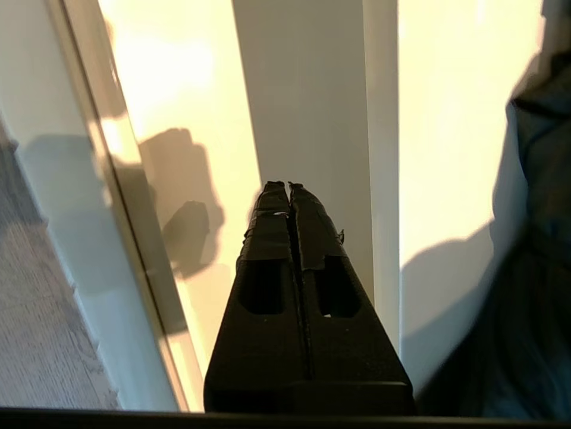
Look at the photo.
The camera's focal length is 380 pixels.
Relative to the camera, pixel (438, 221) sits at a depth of 162mm.
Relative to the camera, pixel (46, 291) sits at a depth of 504mm.
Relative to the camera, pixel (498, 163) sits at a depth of 163mm.
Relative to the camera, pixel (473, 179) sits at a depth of 161mm.
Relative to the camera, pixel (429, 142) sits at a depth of 145mm.
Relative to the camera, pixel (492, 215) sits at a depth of 173mm.
